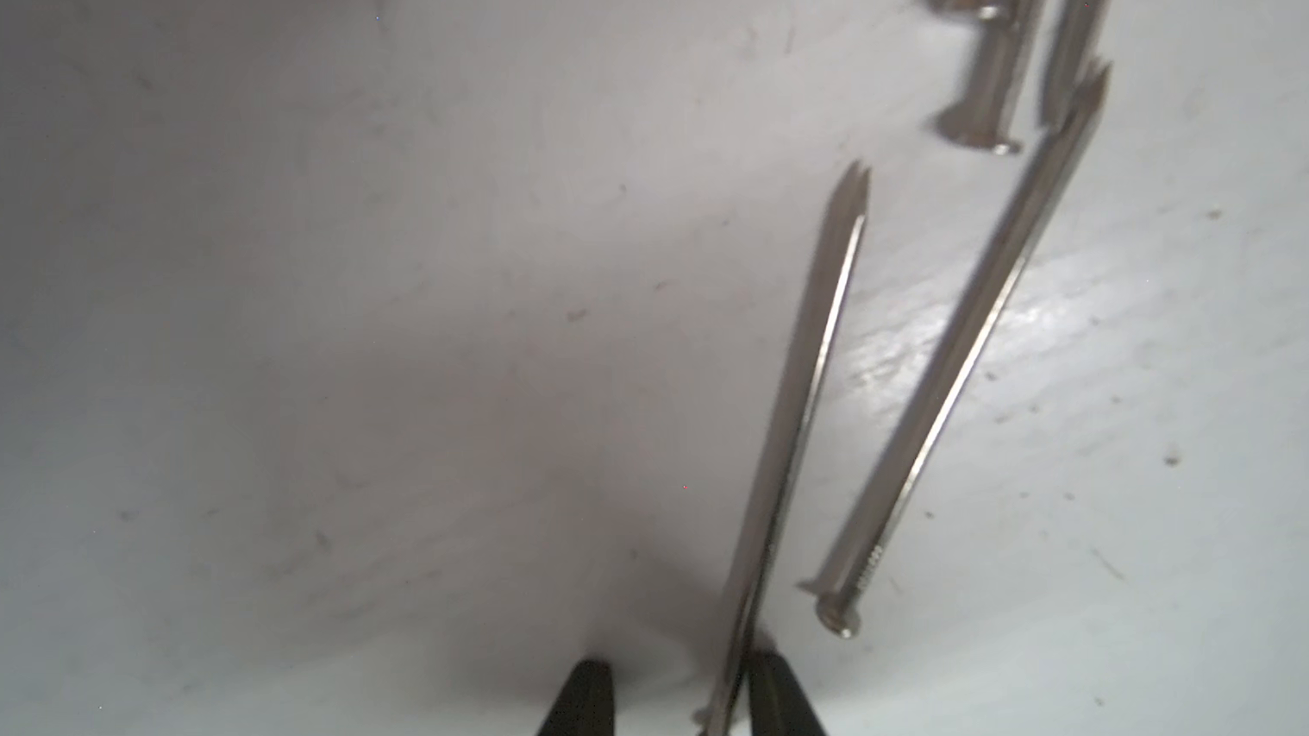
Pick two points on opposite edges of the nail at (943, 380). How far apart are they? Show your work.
Physical size ~ 6.6 cm
Opposite edges: (827, 628), (1085, 81)
Apparent size = sqrt((1085 - 827)**2 + (628 - 81)**2) = 605 px
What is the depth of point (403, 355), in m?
0.07
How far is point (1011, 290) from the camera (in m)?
0.06
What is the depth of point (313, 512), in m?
0.07
